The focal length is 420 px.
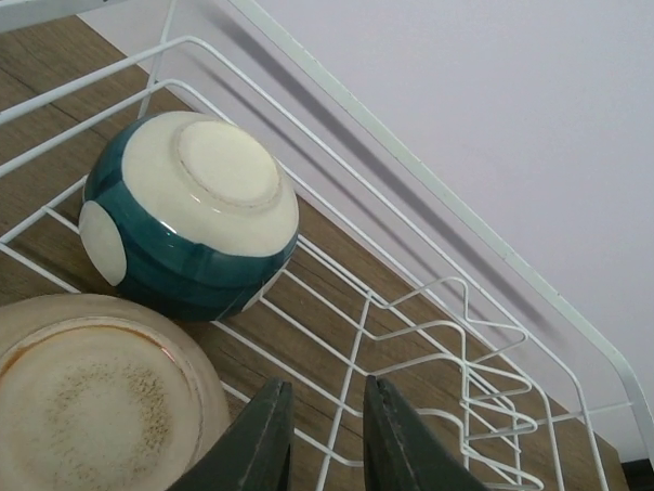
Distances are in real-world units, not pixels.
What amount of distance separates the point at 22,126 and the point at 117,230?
134 millimetres

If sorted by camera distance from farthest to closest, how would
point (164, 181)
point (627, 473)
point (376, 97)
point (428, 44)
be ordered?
point (627, 473) → point (376, 97) → point (428, 44) → point (164, 181)

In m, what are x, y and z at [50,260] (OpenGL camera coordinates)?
(-0.136, -0.007, -0.205)

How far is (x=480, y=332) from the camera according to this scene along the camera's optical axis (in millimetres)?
437

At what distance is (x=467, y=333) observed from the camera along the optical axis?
1.385 ft

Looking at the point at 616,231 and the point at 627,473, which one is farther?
the point at 627,473

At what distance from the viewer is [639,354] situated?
41.8 cm

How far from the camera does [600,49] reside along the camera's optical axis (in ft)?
0.845

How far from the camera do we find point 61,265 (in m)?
0.207

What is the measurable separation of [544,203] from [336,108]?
7.07 inches

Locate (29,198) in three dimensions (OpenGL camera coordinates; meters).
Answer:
(-0.154, 0.024, -0.215)

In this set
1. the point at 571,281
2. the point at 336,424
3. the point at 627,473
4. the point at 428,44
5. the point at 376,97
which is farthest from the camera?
the point at 627,473

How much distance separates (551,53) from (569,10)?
0.080 feet

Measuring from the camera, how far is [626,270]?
0.357 metres

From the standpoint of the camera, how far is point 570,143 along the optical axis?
0.299 metres

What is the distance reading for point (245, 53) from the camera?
0.312 m

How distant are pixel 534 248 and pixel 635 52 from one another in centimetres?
16.2

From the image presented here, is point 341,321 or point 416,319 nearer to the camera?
point 341,321

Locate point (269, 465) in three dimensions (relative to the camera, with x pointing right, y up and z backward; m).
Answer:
(-0.009, -0.035, -0.067)

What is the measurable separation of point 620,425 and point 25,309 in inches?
24.16

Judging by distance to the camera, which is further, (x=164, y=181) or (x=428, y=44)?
(x=428, y=44)

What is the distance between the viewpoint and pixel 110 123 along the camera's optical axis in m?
0.276

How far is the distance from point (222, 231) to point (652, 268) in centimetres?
36.0
